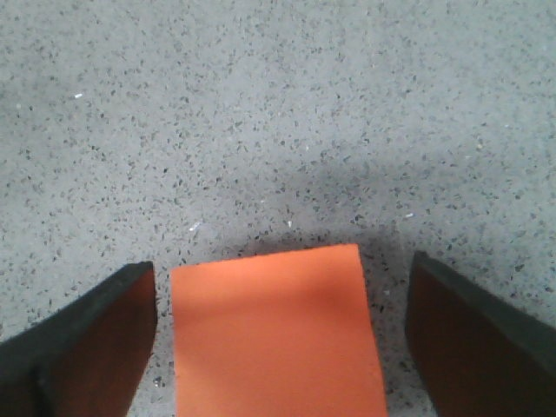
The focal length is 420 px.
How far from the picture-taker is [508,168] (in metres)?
0.204

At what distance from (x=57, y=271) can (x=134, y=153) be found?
6.4cm

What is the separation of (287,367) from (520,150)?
15.9 centimetres

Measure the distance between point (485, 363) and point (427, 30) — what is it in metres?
0.196

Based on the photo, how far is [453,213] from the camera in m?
0.197

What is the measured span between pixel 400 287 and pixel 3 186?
19.1 centimetres

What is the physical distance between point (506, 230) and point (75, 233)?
0.643ft

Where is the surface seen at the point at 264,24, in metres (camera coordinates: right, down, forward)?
(-0.008, -0.090, 0.234)

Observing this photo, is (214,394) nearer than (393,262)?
Yes

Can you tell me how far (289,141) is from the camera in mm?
211

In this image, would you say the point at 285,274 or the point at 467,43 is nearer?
the point at 285,274

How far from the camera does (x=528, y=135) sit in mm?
209

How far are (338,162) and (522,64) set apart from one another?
0.111 metres

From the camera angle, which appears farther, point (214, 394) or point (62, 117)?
point (62, 117)

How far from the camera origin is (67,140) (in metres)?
0.213

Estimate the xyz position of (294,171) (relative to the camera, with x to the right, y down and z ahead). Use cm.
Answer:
(0.8, -0.9, 20.5)

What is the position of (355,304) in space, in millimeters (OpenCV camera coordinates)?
(23, 34, 125)

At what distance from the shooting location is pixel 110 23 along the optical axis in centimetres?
23.7

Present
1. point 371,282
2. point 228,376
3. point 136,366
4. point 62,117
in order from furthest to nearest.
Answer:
point 62,117
point 371,282
point 228,376
point 136,366

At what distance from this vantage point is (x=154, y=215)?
199mm

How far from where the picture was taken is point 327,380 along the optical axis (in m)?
0.118

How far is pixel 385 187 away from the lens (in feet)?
0.662

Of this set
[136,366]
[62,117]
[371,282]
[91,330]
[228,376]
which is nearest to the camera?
[91,330]
